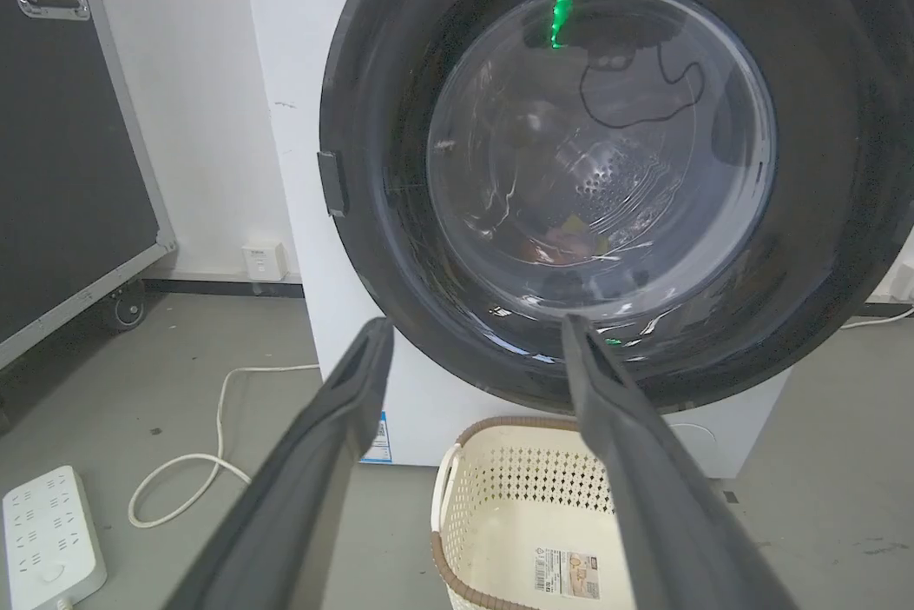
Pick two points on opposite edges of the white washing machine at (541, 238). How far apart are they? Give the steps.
True span: about 57.3 cm
Edge pixels: (295, 238), (904, 238)
Span in pixels = 904 - 295 = 609 px
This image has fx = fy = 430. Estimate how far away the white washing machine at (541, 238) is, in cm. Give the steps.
Distance = focal length * true span / span in pixels = 430 * 57.3 / 609 = 40.5 cm
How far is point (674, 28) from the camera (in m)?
0.353
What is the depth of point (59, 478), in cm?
63.0
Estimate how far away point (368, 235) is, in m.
0.436
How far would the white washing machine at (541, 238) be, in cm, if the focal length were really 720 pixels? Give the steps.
Distance = focal length * true span / span in pixels = 720 * 57.3 / 609 = 67.7 cm
